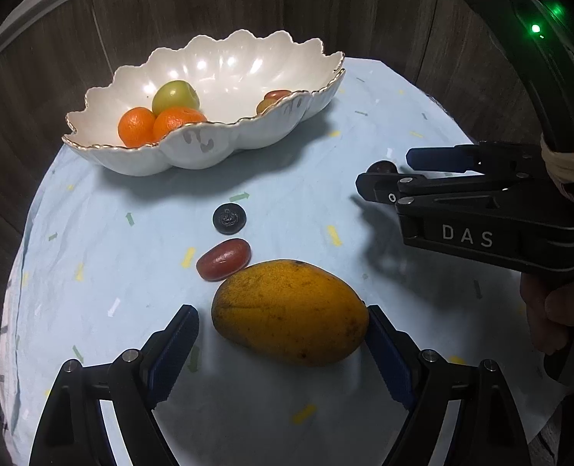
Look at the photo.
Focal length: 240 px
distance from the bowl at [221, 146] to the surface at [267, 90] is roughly 16.2 cm
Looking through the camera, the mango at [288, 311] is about 9.2 cm away.
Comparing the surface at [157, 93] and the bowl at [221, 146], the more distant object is the surface at [157, 93].
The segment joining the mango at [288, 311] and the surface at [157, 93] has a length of 21.9 cm.
